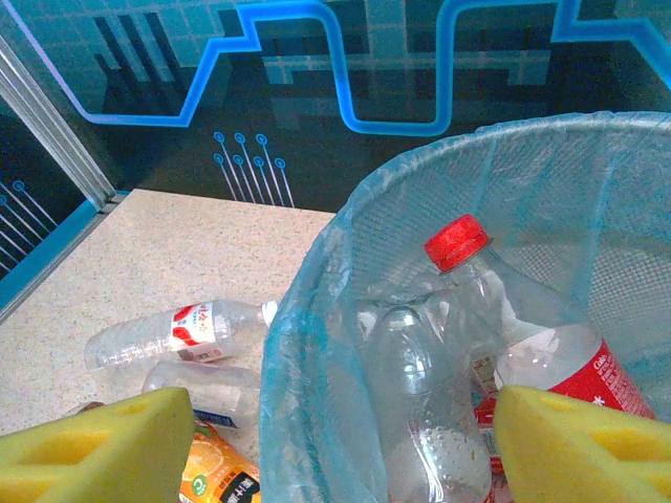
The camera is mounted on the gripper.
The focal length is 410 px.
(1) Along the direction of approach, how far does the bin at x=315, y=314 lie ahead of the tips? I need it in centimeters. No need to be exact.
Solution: 8 centimeters
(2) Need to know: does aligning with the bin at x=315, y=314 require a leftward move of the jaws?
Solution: yes
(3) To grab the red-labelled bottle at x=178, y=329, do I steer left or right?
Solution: left
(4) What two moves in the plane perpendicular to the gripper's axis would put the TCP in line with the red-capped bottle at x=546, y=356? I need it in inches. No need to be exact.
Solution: right: 4 inches, down: 2 inches
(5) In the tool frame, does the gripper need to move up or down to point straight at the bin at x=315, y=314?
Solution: down
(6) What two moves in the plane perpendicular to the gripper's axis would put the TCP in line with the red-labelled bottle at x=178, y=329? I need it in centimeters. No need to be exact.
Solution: left: 18 centimeters, down: 20 centimeters
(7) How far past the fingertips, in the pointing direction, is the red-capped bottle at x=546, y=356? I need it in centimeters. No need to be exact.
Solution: 8 centimeters
